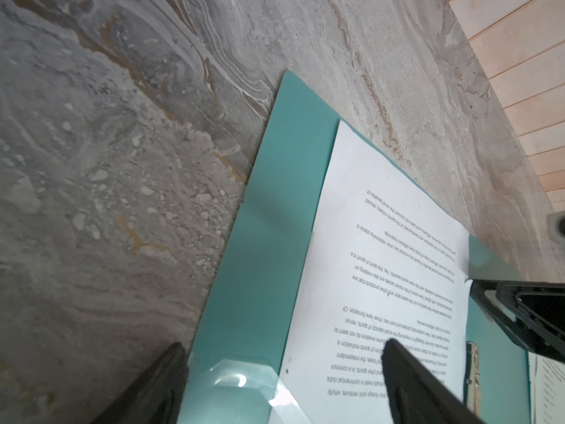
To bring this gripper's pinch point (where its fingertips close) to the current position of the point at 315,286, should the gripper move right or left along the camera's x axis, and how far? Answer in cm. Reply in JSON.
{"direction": "right", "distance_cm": 1.9}

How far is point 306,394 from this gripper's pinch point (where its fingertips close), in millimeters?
54

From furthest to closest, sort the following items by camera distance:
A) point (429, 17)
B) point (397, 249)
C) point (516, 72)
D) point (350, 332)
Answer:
point (516, 72) → point (429, 17) → point (397, 249) → point (350, 332)

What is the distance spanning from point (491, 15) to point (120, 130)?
464mm

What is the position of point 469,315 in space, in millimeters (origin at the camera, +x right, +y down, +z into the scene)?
(195, 101, 243)

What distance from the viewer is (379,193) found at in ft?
0.59

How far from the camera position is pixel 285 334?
12.4cm

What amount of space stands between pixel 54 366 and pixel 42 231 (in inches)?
1.65

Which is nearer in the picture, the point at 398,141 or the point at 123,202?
the point at 123,202

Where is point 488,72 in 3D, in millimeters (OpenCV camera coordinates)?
(325, -205, 379)

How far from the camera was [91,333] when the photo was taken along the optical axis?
0.271 ft

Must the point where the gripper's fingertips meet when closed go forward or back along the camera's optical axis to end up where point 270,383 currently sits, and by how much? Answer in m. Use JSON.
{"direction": "forward", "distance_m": 0.024}

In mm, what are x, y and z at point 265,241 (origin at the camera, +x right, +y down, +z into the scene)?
(-9, 14, 124)

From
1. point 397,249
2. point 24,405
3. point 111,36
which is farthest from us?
point 397,249

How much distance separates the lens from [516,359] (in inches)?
12.00

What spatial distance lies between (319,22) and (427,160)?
150 millimetres

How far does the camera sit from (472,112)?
0.30 meters

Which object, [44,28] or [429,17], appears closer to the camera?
[44,28]

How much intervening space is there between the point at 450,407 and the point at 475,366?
0.25 meters

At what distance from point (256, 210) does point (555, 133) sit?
23.60 inches

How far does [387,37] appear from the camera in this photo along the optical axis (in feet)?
0.69

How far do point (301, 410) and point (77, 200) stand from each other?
139 mm

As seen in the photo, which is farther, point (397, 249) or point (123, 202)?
point (397, 249)

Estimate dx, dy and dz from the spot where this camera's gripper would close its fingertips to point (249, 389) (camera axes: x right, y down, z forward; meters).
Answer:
(-0.015, 0.025, 0.018)

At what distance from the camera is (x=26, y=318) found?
2.95 inches

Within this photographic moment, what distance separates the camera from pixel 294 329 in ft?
0.42

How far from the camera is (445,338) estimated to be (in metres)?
0.21
